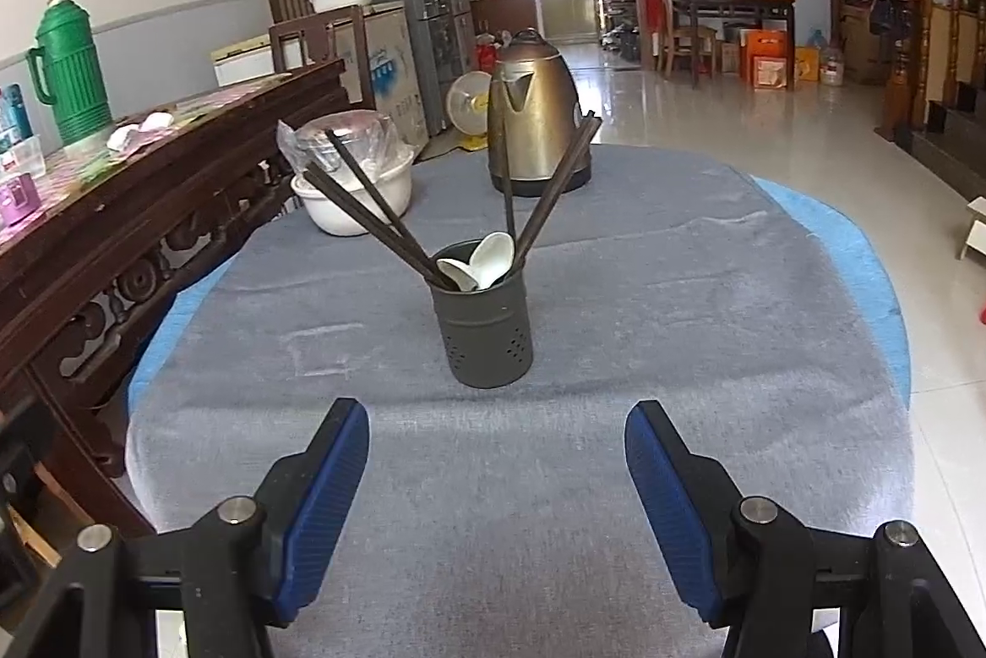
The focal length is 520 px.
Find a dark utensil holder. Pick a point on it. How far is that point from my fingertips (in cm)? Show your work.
Where the fingertips would meet: pixel (495, 412), depth ~ 12.9 cm
Dark utensil holder: pixel (485, 328), depth ~ 40.5 cm
Ahead = object depth - fingertip depth = 40.5 - 12.9 = 27.6 cm
Right of the fingertips ~ -0.6 cm
Down from the fingertips ~ 1.0 cm
Straight-line distance = sqrt(ahead**2 + right**2 + down**2) = sqrt(27.6**2 + (-0.6)**2 + 1.0**2) = 27.6 cm
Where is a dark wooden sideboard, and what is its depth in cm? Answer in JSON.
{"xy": [53, 316], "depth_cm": 43.6}
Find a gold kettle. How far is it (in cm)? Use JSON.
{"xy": [532, 95], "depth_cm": 69.8}
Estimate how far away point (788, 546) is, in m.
0.066
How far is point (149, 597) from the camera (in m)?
0.060
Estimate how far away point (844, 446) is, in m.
0.304
